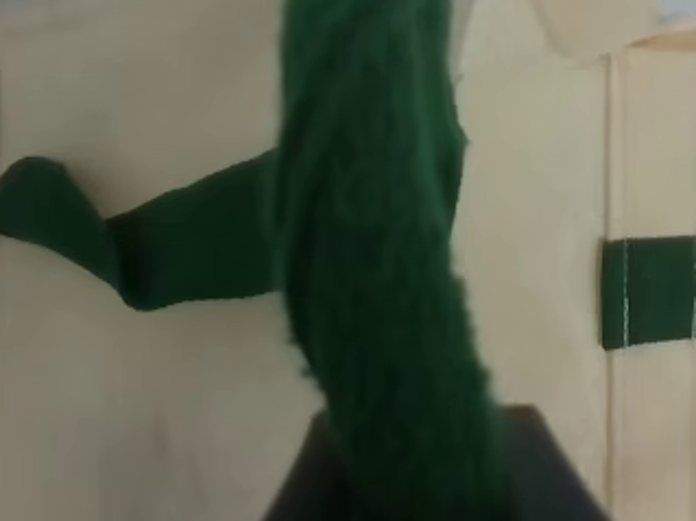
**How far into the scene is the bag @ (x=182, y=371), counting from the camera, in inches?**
roughly 17.6 in

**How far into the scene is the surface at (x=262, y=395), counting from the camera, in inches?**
roughly 17.6 in

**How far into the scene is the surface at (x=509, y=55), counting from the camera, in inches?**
roughly 18.6 in

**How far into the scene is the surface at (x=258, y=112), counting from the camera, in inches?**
roughly 17.3 in

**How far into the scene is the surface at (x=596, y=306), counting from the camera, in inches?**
roughly 18.9 in

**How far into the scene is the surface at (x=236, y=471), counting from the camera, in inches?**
roughly 17.5 in

